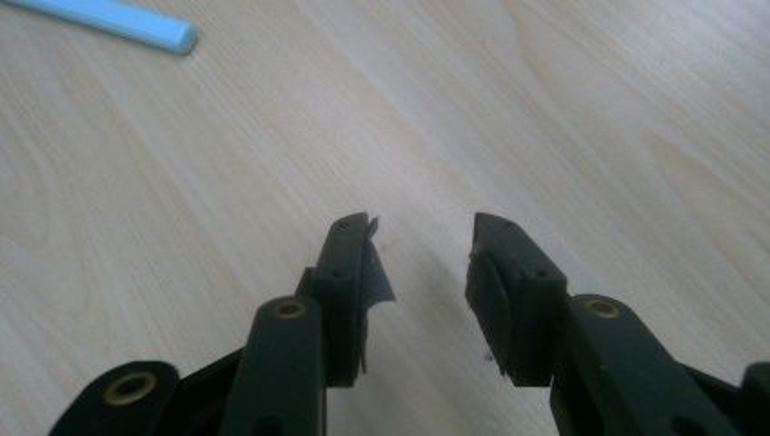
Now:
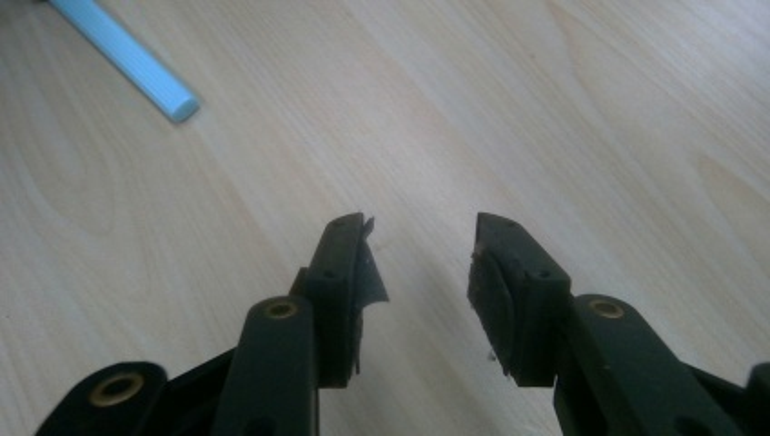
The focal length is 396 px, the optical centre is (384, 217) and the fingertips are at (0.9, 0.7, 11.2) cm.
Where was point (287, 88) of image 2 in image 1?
[230, 84]
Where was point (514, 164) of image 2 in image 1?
[469, 154]
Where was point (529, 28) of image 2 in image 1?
[478, 14]
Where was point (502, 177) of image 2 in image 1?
[457, 167]
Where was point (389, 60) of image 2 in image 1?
[336, 53]
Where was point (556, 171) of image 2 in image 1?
[511, 159]
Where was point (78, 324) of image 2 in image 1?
[10, 342]
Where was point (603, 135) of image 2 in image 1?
[556, 120]
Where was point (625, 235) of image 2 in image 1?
[584, 221]
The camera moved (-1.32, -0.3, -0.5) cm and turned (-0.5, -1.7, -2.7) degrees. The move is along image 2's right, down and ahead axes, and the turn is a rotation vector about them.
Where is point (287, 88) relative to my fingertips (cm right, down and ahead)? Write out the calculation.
In image 1: (230, 84)
Lens distortion: small
Without the rotation = (230, 84) rotated by (0.5, 1.7, 2.7) degrees = (249, 75)
Parallax in x = 249 - 287 = -38 px
Pixels from centre = 249 - 384 = -135 px
Depth = (focal length · move right - pixels from centre · move ahead) / parallax = (396 · (-1.32) - (-135) · (-0.5)) / (-38) = (-522.72 - 67.5) / (-38) = -590.22 / (-38) = 15.5 cm
Right of the camera = (x - centre x) · depth / focal length = (287 - 384) · 15.5 / 396 = -3.8 cm
Down from the camera = (y - centre y) · depth / focal length = (88 - 217) · 15.5 / 396 = -5.0 cm
From the fingertips = (right, down, depth) - fingertips = (-3.8, -5.0, 15.5) - (0.9, 0.7, 11.2) = (-4.7, -5.7, 4.3) cm
If I closed now, would that point be between the fingertips? no
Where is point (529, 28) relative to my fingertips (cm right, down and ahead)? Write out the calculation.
In image 1: (478, 14)
Lens distortion: small
Without the rotation = (478, 14) rotated by (0.5, 1.7, 2.7) degrees = (501, 13)
Parallax in x = 501 - 529 = -28 px
Pixels from centre = 501 - 384 = 117 px
Depth = (focal length · move right - pixels from centre · move ahead) / parallax = (396 · (-1.32) - 117 · (-0.5)) / (-28) = (-522.72 - (-58.5)) / (-28) = -464.22 / (-28) = 16.6 cm
Right of the camera = (x - centre x) · depth / focal length = (529 - 384) · 16.6 / 396 = 6.1 cm
Down from the camera = (y - centre y) · depth / focal length = (28 - 217) · 16.6 / 396 = -7.9 cm
From the fingertips = (right, down, depth) - fingertips = (6.1, -7.9, 16.6) - (0.9, 0.7, 11.2) = (5.2, -8.6, 5.4) cm
If I closed now, would that point be between the fingertips? no
